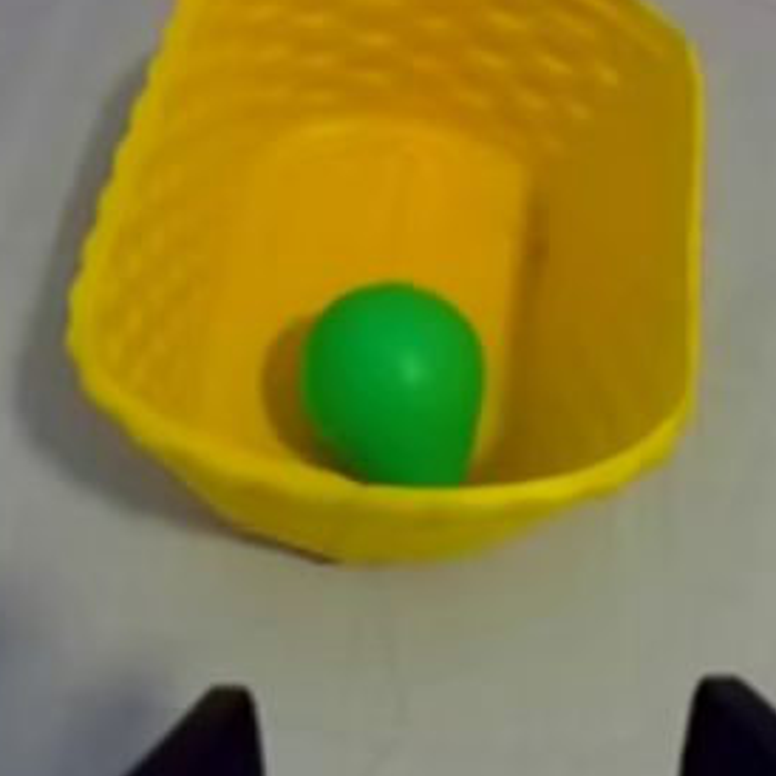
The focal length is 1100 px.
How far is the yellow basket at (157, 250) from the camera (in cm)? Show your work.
True size ~ 19.6 cm
Opposite edges: (77, 273), (698, 273)
Size in the image = 698 - 77 = 621 px
Depth = focal length * true size / size in the image = 1100 * 19.6 / 621 = 34.7 cm
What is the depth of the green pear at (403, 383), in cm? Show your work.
True size ~ 6.7 cm
Opposite edges: (301, 383), (485, 383)
Size in the image = 485 - 301 = 184 px
Depth = focal length * true size / size in the image = 1100 * 6.7 / 184 = 40.1 cm
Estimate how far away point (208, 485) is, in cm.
33.2
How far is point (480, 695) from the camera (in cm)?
41.5
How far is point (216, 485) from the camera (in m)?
0.326
